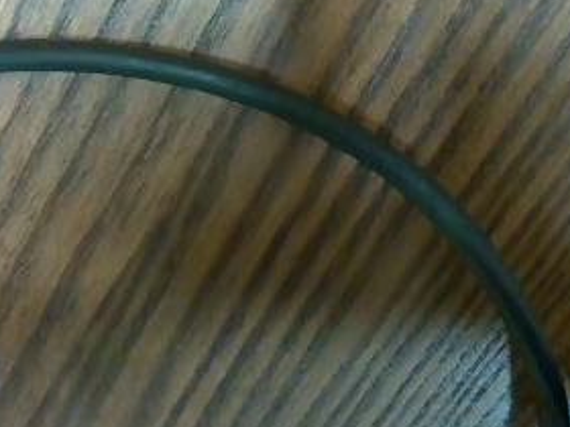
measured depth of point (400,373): 10.1 cm
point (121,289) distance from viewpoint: 10.1 cm
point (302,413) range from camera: 10.6 cm
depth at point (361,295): 9.7 cm
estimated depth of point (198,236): 9.6 cm
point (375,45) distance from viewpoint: 8.3 cm
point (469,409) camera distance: 10.2 cm
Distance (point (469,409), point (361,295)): 2.5 cm
